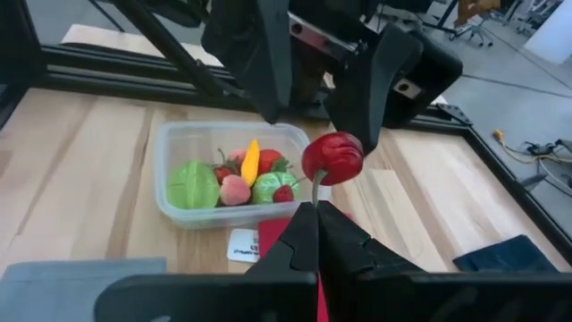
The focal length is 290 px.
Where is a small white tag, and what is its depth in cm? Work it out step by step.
Pixel: (243, 244)
Edges: (243, 229), (243, 261)
Size in the image = 261 - 229 = 32 px
Physical size ≈ 3.3 cm
Distance from the camera = focal length × physical size / size in the image = 290 × 3.3 / 32 = 29.9 cm
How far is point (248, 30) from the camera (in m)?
0.15
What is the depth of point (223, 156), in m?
0.33
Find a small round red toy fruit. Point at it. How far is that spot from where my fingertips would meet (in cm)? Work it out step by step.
Where the fingertips would meet: at (315, 212), depth ≈ 10.9 cm
Small round red toy fruit: at (332, 155), depth ≈ 11.5 cm
Ahead = object depth - fingertip depth = 11.5 - 10.9 = 0.6 cm
Right of the fingertips ≈ 0.8 cm
Down from the fingertips ≈ -2.1 cm
Total distance = √(ahead² + right² + down²) = √(0.6² + 0.8² + (-2.1)²) = 2.3 cm
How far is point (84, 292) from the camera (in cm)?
21.8
